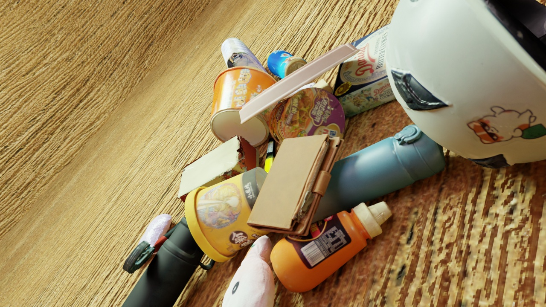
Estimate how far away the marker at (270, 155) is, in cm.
73.9
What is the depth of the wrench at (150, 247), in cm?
65.0
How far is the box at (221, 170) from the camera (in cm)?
75.7
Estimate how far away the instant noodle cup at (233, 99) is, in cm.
81.3
